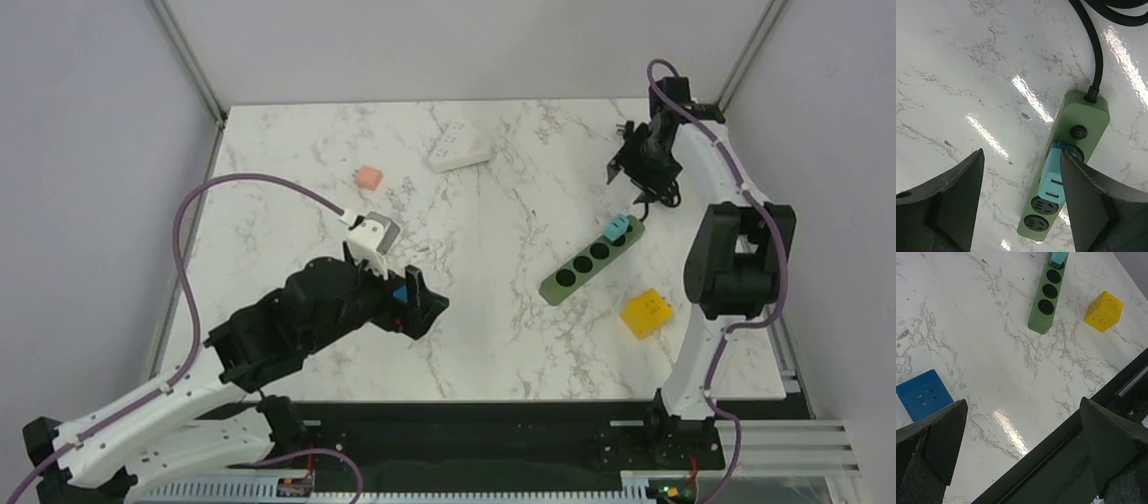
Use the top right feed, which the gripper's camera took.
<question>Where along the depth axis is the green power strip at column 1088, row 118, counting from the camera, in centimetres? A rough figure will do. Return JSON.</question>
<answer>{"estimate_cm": 19}</answer>
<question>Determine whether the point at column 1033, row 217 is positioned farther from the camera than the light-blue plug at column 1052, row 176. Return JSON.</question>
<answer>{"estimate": true}</answer>
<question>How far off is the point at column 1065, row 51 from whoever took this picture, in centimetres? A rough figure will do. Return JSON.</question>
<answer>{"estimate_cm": 20}</answer>
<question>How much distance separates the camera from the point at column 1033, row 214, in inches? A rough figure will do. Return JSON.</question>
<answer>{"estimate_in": 11}</answer>
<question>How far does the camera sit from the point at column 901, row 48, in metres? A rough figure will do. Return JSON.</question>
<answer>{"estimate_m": 0.23}</answer>
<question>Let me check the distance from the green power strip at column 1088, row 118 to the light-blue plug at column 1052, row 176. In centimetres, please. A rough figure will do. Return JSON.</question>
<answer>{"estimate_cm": 6}</answer>
